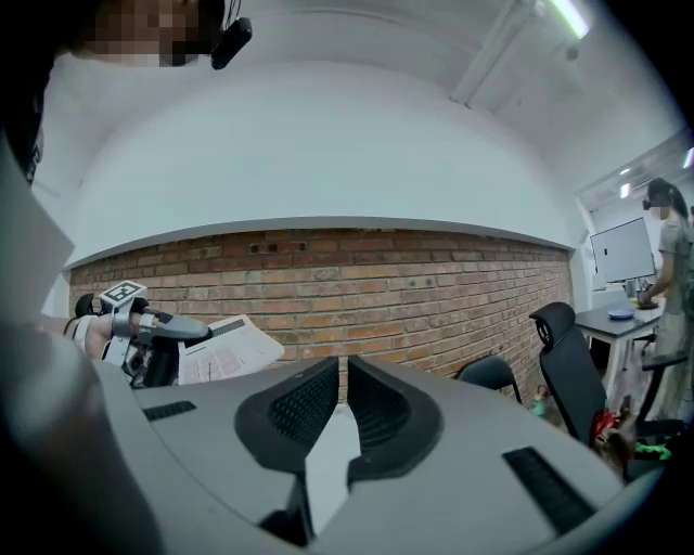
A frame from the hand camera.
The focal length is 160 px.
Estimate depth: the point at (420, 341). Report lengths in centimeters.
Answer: 64.2
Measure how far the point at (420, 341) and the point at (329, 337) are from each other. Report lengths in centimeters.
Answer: 38.9
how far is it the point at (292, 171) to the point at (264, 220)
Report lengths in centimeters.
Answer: 21.6
